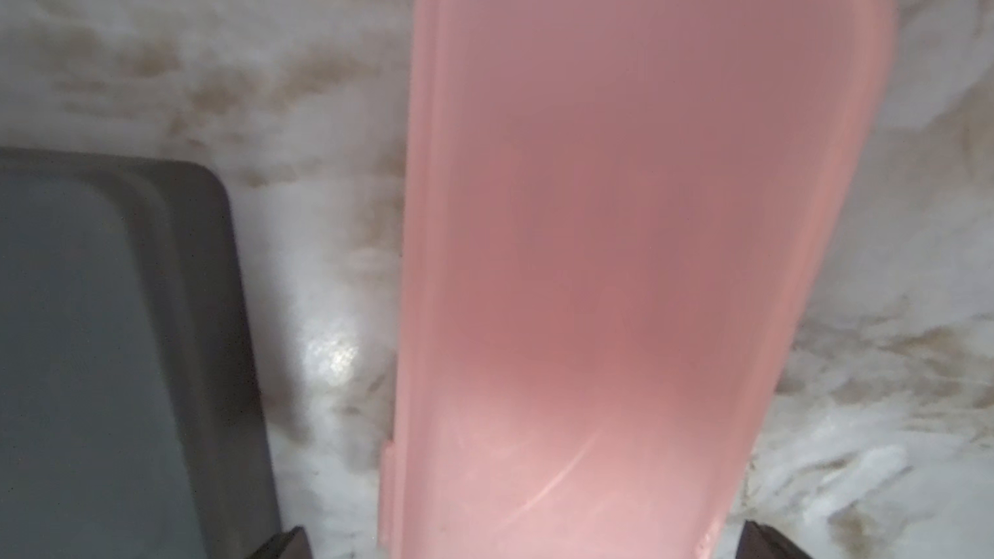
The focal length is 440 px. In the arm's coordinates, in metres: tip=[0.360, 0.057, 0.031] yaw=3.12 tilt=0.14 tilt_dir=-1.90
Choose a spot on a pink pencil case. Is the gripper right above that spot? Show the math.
Pink pencil case: pixel (619, 234)
Going straight down, the gripper lands at: (522, 490)
Error right in the picture ≈ 0.021 m
Error up in the picture ≈ 0.061 m
Picture right, in the arm's axes = (cos(yaw), sin(yaw)) = (cos(3.12), sin(3.12)) = (-1.000, 0.022)
Picture up, in the arm's axes = (-sin(yaw), cos(yaw)) = (-0.022, -1.000)
Move = error right × picture right + error up × picture up = 0.021 × (-1.000, 0.022) + 0.061 × (-0.022, -1.000) = (-0.022, -0.061) m
Goal = tip + move = (0.360, 0.057) + (-0.022, -0.061) = (0.338, -0.004) m
Distance to move = √((-0.022)² + (-0.061)²) = 0.065 m
Lined up (within 0.02 m)? 0.065 ≥ 0.02, so no
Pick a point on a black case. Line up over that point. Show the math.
Black case: pixel (59, 369)
Going straight down, the gripper lands at: (522, 490)
Error right in the picture ≈ -0.075 m
Error up in the picture ≈ 0.046 m
Picture right, in the arm's axes = (cos(yaw), sin(yaw)) = (cos(3.12), sin(3.12)) = (-1.000, 0.022)
Picture up, in the arm's axes = (-sin(yaw), cos(yaw)) = (-0.022, -1.000)
Move = error right × picture right + error up × picture up = -0.075 × (-1.000, 0.022) + 0.046 × (-0.022, -1.000) = (0.074, -0.048) m
Goal = tip + move = (0.360, 0.057) + (0.074, -0.048) = (0.434, 0.009) m
Distance to move = √(0.074² + (-0.048)²) = 0.088 m
Already lined up (within 0.02 m)? 0.088 ≥ 0.02, so no
